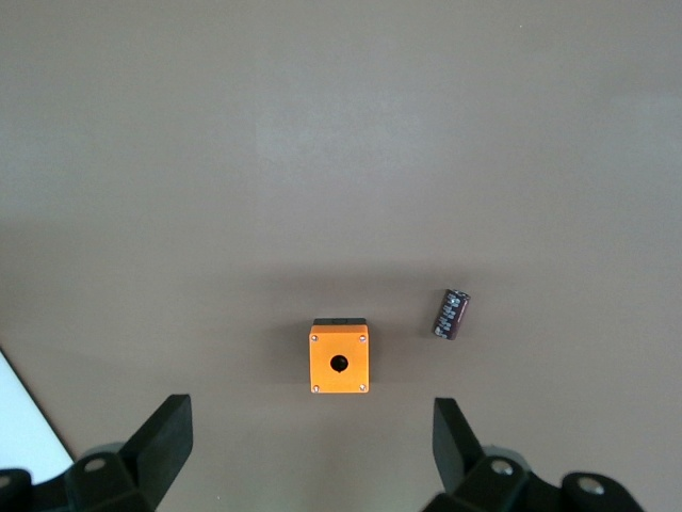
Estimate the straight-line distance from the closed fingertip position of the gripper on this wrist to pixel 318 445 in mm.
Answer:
471

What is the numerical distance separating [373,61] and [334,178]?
0.150 meters

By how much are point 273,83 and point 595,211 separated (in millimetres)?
439

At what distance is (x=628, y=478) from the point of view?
1.913 ft

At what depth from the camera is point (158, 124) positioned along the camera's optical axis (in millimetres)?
519

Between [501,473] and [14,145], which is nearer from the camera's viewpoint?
[501,473]

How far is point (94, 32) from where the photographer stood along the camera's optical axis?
0.504 metres

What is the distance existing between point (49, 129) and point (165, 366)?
345 millimetres

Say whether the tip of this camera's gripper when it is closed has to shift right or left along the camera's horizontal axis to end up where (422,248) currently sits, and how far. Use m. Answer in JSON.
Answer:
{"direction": "right", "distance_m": 0.113}

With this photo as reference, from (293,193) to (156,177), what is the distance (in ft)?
0.589

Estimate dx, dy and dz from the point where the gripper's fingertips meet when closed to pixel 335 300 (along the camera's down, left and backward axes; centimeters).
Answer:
(-0.3, 0.1, -38.8)

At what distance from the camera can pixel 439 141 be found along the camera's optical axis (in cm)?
51.5

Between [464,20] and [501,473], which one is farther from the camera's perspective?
[464,20]

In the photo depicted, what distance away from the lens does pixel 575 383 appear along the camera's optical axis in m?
0.563

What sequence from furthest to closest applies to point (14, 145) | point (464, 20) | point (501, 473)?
point (14, 145) > point (464, 20) > point (501, 473)

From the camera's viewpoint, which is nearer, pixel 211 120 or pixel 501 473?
pixel 501 473

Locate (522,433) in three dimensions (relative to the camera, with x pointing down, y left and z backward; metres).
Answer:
(0.248, -0.252, -0.576)

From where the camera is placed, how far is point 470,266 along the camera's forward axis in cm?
54.0

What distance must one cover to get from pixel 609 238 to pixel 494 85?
0.246m

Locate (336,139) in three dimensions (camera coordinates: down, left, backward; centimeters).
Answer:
(-14.9, 0.9, -51.8)

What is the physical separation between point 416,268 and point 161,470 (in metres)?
0.446

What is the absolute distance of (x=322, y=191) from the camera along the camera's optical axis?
1.734ft

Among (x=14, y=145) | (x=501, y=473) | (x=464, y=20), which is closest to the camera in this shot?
(x=501, y=473)

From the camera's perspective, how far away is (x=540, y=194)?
0.523 metres

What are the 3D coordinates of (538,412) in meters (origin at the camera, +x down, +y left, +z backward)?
(0.215, -0.272, -0.570)

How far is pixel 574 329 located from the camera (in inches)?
21.67

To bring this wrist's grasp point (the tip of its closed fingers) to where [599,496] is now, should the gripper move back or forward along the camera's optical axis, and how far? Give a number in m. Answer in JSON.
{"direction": "back", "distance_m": 0.072}
